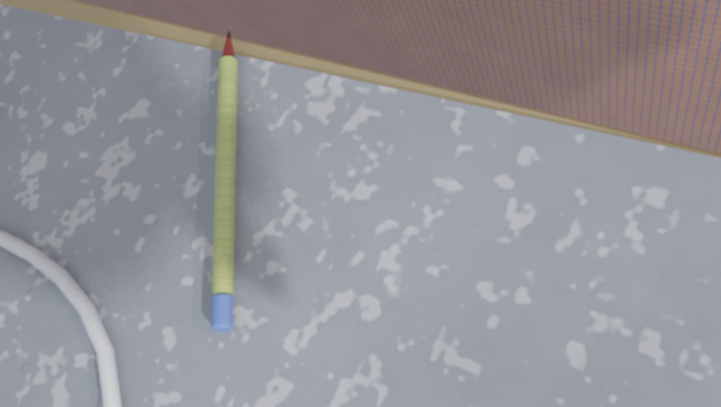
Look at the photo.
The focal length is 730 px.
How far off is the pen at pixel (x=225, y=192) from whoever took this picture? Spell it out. Two hundred forty-nine millimetres.
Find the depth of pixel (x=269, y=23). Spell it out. One thousand fifty-five millimetres.
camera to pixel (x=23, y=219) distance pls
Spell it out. Two hundred eighty-two millimetres.
